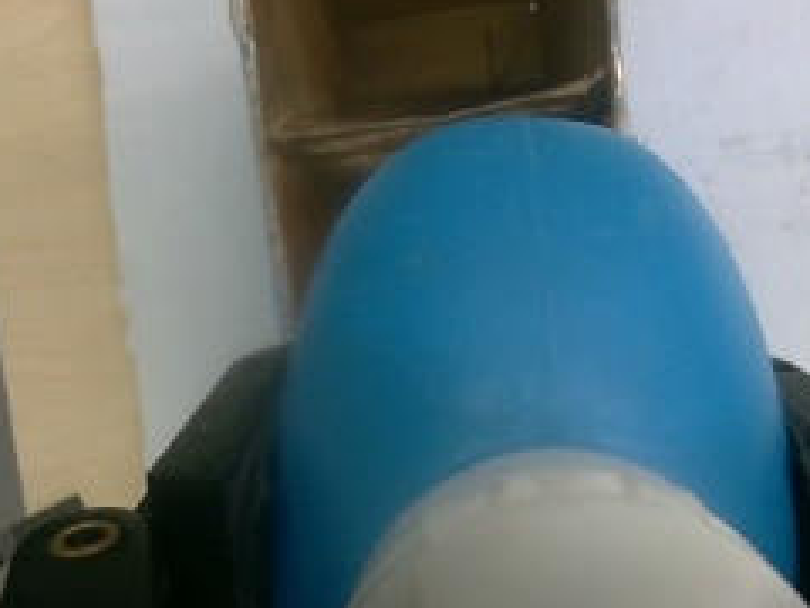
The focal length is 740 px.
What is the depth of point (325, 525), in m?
0.076
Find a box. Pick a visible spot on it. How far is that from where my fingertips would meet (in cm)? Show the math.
Where the fingertips would meet: pixel (498, 393), depth ~ 11.4 cm
Box: pixel (406, 35), depth ~ 36.6 cm
Forward = object depth - fingertip depth = 36.6 - 11.4 = 25.2 cm
Right of the fingertips ~ -2.4 cm
Down from the fingertips ~ -16.2 cm
Total distance = sqrt(forward**2 + right**2 + down**2) = sqrt(25.2**2 + (-2.4)**2 + (-16.2)**2) = 30.1 cm
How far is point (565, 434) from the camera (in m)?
0.071
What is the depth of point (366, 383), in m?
0.078
